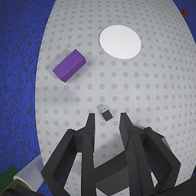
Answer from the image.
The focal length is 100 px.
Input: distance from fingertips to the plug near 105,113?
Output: Looks like 6.8 centimeters.
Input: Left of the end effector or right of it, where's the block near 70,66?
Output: Left, I think.
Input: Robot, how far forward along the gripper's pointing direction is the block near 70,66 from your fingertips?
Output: Approx. 7.8 centimeters.
